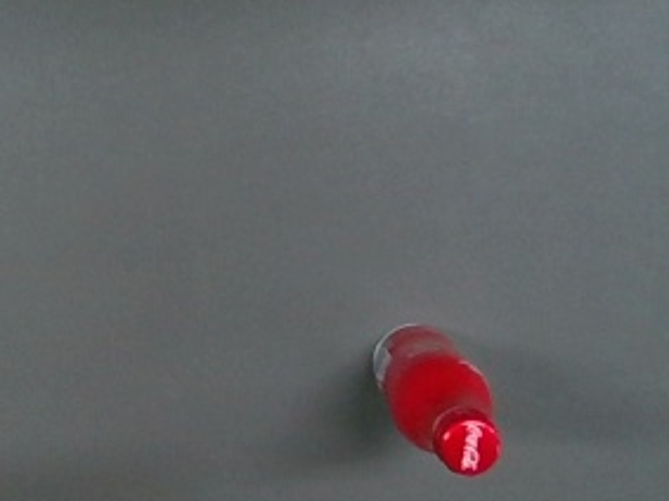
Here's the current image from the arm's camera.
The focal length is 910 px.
Distance of the spot at pixel (8, 145) from the lens? Use metres.

approx. 0.560m

please estimate depth for the spot at pixel (15, 147)
Use metres.

approx. 0.560m

Report the depth value at the spot at pixel (50, 379). Use metres.

approx. 0.572m

